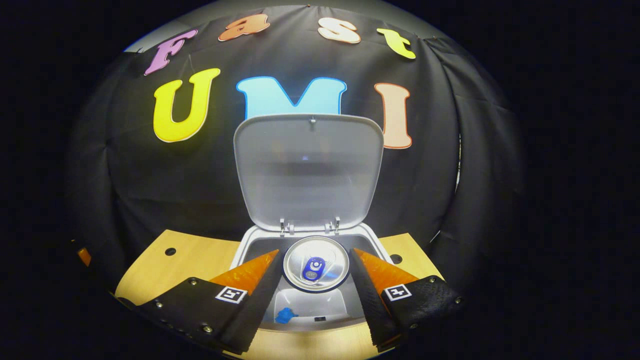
(1) Can you tell me which is farther away, point (426, 271) or the open garbage bin @ (250, 240)?
Solution: point (426, 271)
(2) camera to point (218, 161) distance pls
Solution: roughly 16.4 in
(3) What depth would a depth sensor at the camera report for the pop can @ (315, 263)?
Solution: roughly 4.4 in
